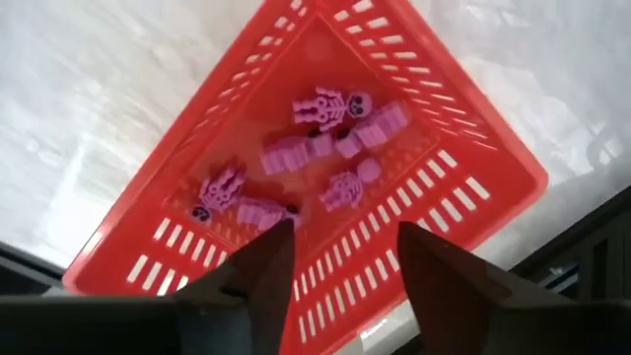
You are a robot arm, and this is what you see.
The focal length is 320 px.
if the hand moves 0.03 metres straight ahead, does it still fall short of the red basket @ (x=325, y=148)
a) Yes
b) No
a) Yes
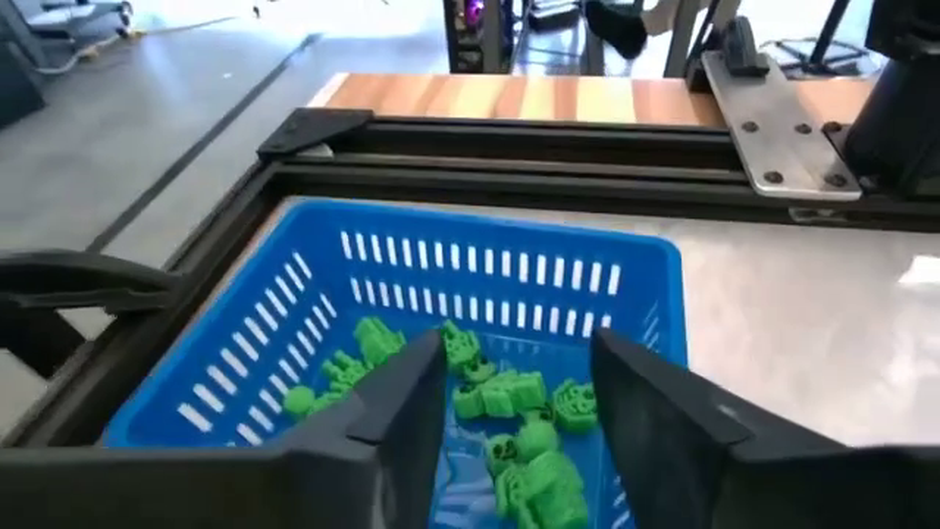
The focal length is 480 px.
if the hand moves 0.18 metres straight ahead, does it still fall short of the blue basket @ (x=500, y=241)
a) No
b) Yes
a) No
